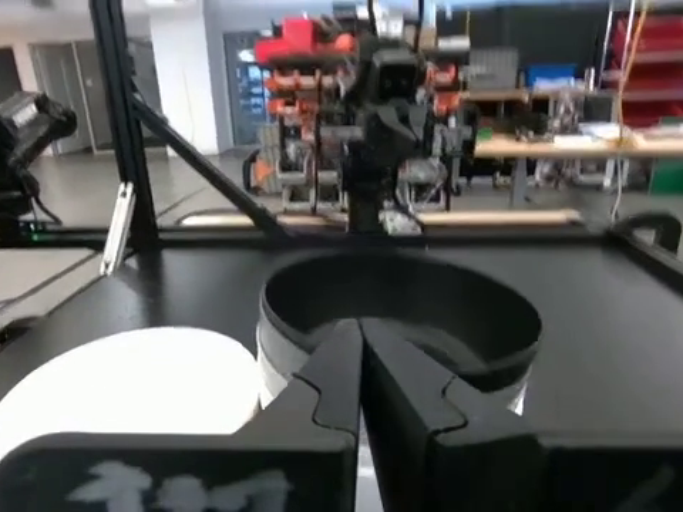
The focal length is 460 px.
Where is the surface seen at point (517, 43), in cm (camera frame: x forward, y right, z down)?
(367.3, 136.4, -166.2)

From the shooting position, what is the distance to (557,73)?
12.208 ft

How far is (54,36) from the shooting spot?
4.301 m

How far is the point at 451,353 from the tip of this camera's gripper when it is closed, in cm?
22.3

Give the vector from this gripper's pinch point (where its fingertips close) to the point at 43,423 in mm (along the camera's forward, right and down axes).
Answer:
(147, -178, 79)

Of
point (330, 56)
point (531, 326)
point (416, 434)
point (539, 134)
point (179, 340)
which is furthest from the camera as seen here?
point (539, 134)

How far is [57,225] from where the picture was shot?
77.2 centimetres

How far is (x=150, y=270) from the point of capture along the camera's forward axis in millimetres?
631

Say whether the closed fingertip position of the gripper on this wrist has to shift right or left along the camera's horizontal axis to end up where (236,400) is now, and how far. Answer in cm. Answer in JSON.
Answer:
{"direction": "left", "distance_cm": 8.3}

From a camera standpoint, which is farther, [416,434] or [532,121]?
[532,121]

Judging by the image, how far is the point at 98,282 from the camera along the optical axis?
1.957 feet

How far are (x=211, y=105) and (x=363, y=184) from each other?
4.702 m

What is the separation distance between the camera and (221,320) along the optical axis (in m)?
0.490

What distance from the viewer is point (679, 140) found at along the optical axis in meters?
2.210

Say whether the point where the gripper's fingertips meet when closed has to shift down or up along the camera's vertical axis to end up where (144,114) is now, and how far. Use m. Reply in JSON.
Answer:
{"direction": "up", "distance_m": 0.228}

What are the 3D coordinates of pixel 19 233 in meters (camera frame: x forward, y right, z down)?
(0.740, -0.545, -0.038)

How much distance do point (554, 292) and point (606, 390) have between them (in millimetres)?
179

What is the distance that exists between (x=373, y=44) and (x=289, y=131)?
6.393 feet

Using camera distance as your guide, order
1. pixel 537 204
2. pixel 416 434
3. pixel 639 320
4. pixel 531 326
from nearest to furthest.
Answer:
pixel 416 434 → pixel 531 326 → pixel 639 320 → pixel 537 204

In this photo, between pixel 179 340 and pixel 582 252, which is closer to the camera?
pixel 179 340

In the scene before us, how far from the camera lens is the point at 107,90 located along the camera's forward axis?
2.086ft

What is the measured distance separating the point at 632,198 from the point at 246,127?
3.587 m

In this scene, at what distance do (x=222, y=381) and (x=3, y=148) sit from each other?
62.5 centimetres

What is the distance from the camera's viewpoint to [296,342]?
0.737 feet

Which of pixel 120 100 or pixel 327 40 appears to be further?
pixel 327 40

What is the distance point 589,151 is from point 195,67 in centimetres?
406.6

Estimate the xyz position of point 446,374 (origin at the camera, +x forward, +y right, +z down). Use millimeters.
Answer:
(76, 17, 19)
